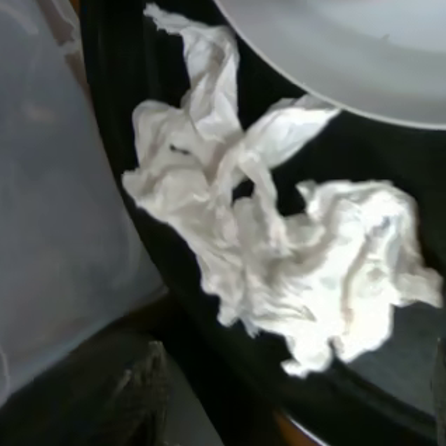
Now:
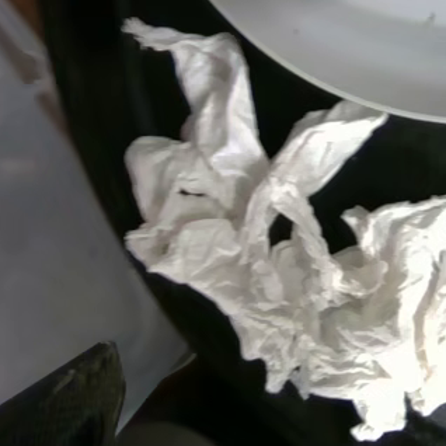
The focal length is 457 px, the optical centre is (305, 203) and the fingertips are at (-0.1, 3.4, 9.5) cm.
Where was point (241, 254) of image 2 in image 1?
[210, 201]
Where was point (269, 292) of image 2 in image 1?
[226, 233]
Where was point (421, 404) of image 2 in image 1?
[342, 351]
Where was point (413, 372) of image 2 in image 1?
[335, 320]
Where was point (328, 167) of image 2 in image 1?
[290, 145]
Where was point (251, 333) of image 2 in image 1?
[210, 268]
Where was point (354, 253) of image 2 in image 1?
[301, 216]
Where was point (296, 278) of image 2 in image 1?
[252, 229]
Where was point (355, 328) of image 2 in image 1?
[293, 276]
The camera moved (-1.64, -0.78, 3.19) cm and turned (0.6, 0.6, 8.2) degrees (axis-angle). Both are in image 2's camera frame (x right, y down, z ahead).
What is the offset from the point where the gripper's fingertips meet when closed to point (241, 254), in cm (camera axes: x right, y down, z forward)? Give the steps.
In image 1: (210, 201)
Lens distortion: small
Without the rotation = (210, 201) rotated by (-0.6, -0.6, -8.2) degrees = (206, 220)
Disparity in x = 206 - 241 = -35 px
Pixels from centre = 206 - 305 = -99 px
Depth = (focal length * move right - pixels from centre * move ahead) / disparity = (457 * (-1.64) - (-99) * 3.19) / (-35) = (-749.48 - (-315.81)) / (-35) = -433.67 / (-35) = 12.4 cm
Right of the camera = (x - centre x) * depth / focal length = (241 - 305) * 12.4 / 457 = -1.7 cm
Down from the camera = (y - centre y) * depth / focal length = (254 - 203) * 12.4 / 457 = 1.4 cm
Offset = (right, down, depth) - fingertips = (-1.7, 1.4, 12.4) - (-0.1, 3.4, 9.5) = (-1.6, -2.0, 2.9) cm
Between the fingers? no
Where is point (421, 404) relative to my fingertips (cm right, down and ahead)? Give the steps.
In image 1: (342, 351)
Lens distortion: small
Without the rotation = (342, 351) rotated by (-0.6, -0.6, -8.2) degrees = (358, 350)
Disparity in x = 358 - 421 = -63 px
Pixels from centre = 358 - 305 = 53 px
Depth = (focal length * move right - pixels from centre * move ahead) / disparity = (457 * (-1.64) - 53 * 3.19) / (-63) = (-749.48 - 169.07) / (-63) = -918.55 / (-63) = 14.6 cm
Right of the camera = (x - centre x) * depth / focal length = (421 - 305) * 14.6 / 457 = 3.7 cm
Down from the camera = (y - centre y) * depth / focal length = (404 - 203) * 14.6 / 457 = 6.4 cm
Offset = (right, down, depth) - fingertips = (3.7, 6.4, 14.6) - (-0.1, 3.4, 9.5) = (3.8, 3.0, 5.1) cm
Between the fingers? no
